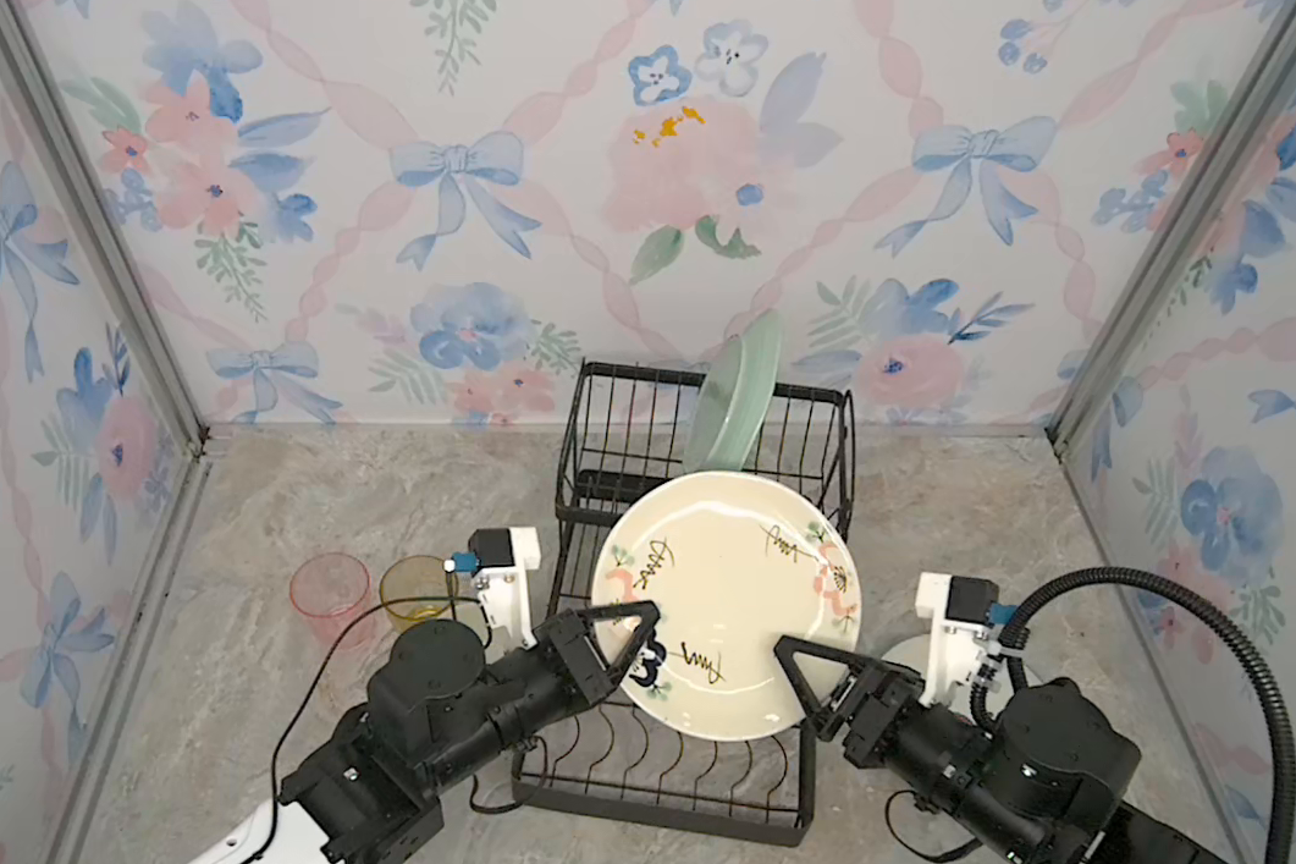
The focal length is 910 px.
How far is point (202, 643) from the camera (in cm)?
102.2
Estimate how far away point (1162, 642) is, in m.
1.07
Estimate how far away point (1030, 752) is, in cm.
49.9
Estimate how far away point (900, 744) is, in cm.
60.0
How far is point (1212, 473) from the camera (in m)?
0.99
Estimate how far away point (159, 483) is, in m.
1.20
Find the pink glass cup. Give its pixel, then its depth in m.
(318, 583), 0.966 m
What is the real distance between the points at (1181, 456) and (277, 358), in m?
1.09
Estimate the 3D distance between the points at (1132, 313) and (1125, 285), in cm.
3.5
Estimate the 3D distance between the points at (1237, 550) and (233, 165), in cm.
113.6
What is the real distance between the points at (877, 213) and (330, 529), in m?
0.74
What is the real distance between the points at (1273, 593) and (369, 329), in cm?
102.6
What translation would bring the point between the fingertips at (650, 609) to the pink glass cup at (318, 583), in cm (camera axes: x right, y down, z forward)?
-32.9, -0.2, 27.5
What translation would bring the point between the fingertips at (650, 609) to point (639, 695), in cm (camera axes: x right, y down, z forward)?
-1.0, 6.0, -3.1
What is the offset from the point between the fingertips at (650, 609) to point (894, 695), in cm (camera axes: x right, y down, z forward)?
14.9, 4.6, -10.4
